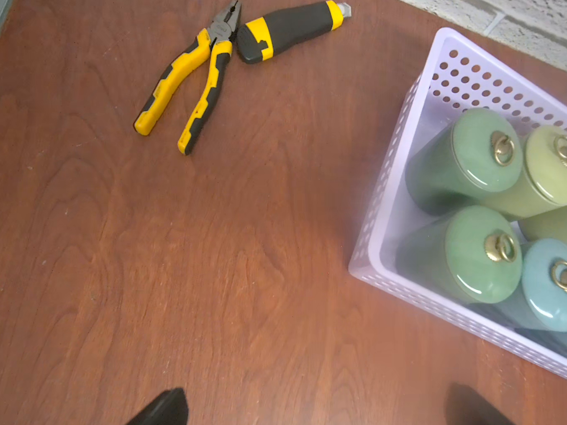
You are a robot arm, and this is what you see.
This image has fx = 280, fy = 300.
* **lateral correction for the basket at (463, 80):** Right
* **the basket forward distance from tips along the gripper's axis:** 305mm
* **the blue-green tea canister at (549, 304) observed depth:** 242mm
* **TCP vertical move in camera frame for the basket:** Up
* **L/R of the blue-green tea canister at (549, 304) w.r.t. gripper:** Right
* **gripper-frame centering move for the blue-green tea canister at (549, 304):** Right 198mm, then down 71mm
